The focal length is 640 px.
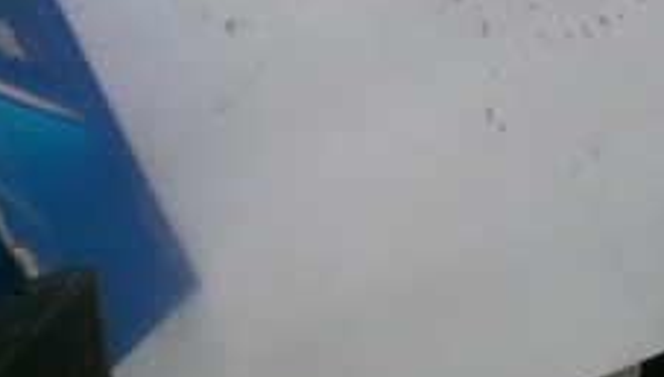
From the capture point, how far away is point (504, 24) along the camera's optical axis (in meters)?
0.341

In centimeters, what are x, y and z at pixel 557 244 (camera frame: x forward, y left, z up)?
(34.8, -12.4, -3.1)

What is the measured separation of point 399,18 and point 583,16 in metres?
0.097

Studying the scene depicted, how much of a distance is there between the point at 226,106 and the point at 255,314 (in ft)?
0.372

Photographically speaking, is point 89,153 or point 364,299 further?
point 364,299

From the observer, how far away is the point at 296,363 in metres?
0.350

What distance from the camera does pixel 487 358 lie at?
1.151 ft

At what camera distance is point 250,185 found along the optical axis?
1.127 feet

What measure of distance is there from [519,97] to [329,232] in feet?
0.406

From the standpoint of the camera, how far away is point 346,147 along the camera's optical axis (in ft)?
1.125

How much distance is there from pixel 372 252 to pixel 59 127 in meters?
0.171

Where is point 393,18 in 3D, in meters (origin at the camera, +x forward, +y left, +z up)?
(0.340, -0.032, 0.087)

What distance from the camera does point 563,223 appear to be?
348 mm

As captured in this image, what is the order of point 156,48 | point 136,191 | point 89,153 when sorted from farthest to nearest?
point 156,48
point 136,191
point 89,153

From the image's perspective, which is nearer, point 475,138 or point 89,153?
point 89,153

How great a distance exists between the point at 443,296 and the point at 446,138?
0.086 m

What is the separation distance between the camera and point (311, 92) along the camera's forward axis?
341 mm

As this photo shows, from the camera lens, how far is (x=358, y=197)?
1.131 ft

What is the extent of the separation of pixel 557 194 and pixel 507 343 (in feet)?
0.286

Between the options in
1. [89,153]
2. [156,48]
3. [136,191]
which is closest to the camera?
[89,153]

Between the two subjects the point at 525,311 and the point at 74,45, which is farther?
the point at 525,311

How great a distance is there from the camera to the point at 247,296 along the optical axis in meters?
0.347

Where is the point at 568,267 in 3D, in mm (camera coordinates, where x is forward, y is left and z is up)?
(349, -131, -44)
